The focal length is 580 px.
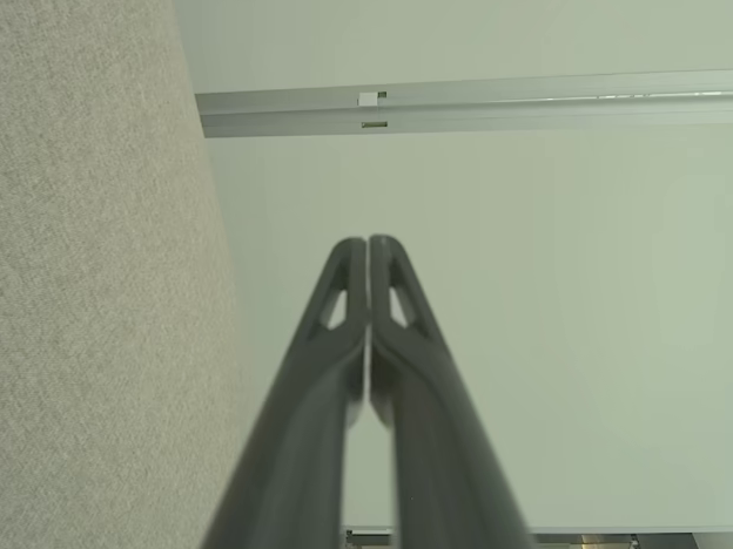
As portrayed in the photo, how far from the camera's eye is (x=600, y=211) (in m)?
0.799

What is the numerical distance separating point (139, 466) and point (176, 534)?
77mm

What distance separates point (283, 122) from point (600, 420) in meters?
0.752

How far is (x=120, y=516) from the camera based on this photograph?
29.3 centimetres

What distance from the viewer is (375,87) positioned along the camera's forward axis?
71.9 centimetres

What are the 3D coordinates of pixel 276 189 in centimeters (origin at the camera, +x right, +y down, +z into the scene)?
(-12.9, -12.6, 82.6)

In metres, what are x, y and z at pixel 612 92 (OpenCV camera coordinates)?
(0.298, -0.222, 0.683)

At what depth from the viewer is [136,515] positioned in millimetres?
310

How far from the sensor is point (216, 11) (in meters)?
0.665

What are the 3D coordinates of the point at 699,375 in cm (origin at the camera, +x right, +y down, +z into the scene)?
(54.9, 16.6, 97.0)

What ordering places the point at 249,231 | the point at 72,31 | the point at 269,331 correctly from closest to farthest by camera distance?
the point at 72,31, the point at 249,231, the point at 269,331

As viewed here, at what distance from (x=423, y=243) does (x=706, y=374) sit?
1.740 feet

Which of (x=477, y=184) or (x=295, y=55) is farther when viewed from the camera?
(x=477, y=184)

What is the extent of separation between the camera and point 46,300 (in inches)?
8.99

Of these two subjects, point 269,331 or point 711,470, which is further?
point 711,470

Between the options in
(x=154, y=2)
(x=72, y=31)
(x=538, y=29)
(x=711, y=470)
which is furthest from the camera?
(x=711, y=470)

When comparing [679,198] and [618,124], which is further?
[679,198]

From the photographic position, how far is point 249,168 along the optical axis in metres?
0.807

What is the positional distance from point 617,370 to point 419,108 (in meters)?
0.561

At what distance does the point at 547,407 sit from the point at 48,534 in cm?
92.0

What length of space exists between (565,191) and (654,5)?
0.835 ft

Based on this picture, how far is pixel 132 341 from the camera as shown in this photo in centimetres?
30.2

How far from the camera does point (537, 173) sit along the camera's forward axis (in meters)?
0.775
